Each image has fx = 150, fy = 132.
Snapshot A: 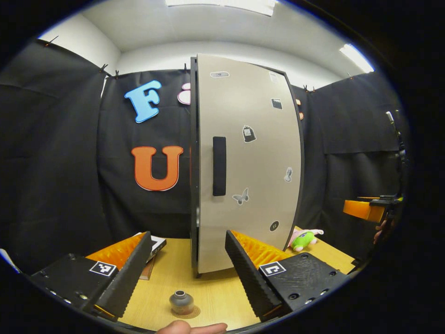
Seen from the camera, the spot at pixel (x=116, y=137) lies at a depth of 72.7 centimeters.
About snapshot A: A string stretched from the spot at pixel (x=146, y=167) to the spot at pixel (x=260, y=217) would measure 67.7 centimeters.
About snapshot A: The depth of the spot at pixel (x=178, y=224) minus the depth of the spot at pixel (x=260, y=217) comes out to 38.0 centimeters.
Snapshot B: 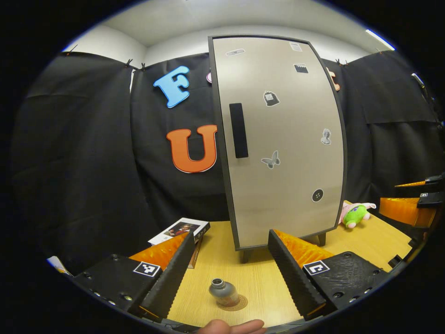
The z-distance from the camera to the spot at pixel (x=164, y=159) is 85.1 centimeters.
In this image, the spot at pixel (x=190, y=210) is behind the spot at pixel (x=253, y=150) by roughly 51.9 centimeters.
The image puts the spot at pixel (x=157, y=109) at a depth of 83.0 centimeters.
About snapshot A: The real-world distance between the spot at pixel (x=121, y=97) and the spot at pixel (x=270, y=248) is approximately 114.7 centimeters.
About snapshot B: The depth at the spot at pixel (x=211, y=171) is 83.5 centimeters.
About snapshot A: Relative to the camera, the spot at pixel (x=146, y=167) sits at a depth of 77.5 centimeters.
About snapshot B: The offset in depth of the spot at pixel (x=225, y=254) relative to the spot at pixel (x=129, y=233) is -16.7 centimeters.
